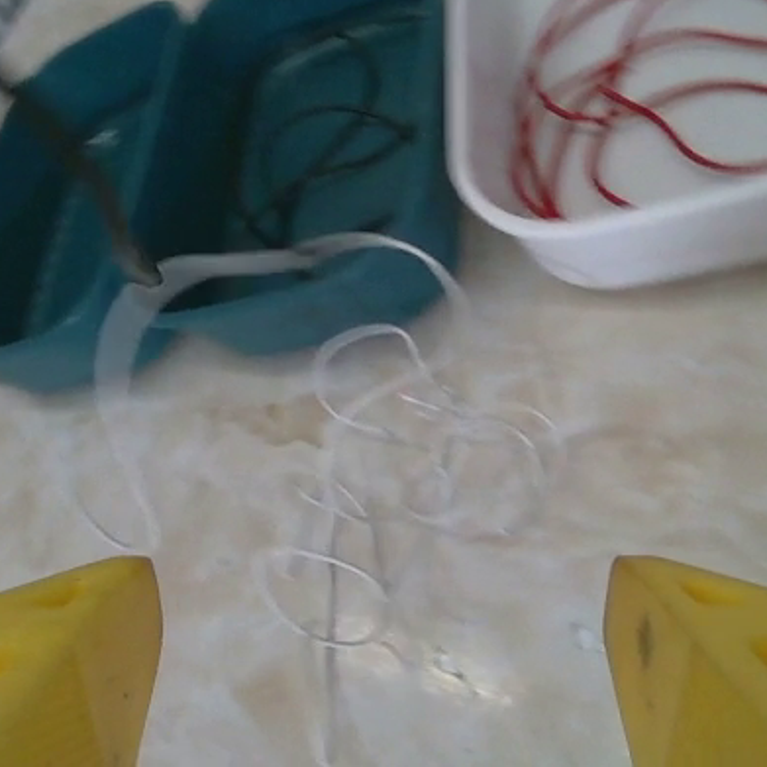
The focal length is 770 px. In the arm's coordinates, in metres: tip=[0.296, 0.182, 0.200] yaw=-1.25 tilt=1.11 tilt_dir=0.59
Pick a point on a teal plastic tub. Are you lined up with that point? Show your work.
Teal plastic tub: pixel (275, 120)
Where the gripper would land if lowered straight down: (681, 728)
Error right in the picture ≈ -0.164 m
Error up in the picture ≈ 0.335 m
Picture right, in the arm's axes = (cos(yaw), sin(yaw)) = (cos(-1.25), sin(-1.25)) = (0.315, -0.949)
Picture up, in the arm's axes = (-sin(yaw), cos(yaw)) = (0.949, 0.315)
Move = error right × picture right + error up × picture up = -0.164 × (0.315, -0.949) + 0.335 × (0.949, 0.315) = (0.266, 0.261) m
Goal = tip + move = (0.296, 0.182) + (0.266, 0.261) = (0.562, 0.443) m
Length of the move = √(0.266² + 0.261²) = 0.373 m
Lined up (within 0.02 m)? 0.373 ≥ 0.02, so no
